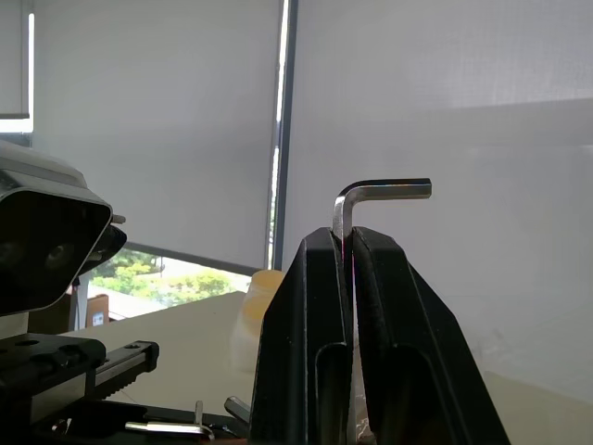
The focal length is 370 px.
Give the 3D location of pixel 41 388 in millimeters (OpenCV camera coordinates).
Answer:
(-80, 53, 115)

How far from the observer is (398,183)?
0.100 meters

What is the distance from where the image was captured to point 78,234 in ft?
0.406

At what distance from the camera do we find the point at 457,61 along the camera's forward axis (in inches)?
25.40

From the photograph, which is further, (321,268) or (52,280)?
(52,280)

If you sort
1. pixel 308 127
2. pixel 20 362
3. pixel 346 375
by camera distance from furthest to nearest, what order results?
pixel 308 127 → pixel 20 362 → pixel 346 375

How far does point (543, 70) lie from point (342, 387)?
703 mm

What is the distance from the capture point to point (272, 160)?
35.19 inches

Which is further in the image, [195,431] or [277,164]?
[277,164]

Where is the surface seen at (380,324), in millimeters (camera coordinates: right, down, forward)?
(15, 18, 64)

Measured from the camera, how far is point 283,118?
0.867 metres

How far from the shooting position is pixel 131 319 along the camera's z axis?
2.265 ft

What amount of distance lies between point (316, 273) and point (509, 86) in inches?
27.02

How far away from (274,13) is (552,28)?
0.569 meters

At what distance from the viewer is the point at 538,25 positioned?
1.876 ft

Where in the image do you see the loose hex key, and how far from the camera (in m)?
(379, 190), 0.100 m

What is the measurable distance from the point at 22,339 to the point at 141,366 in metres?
0.054

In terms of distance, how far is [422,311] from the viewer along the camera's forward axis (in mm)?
64
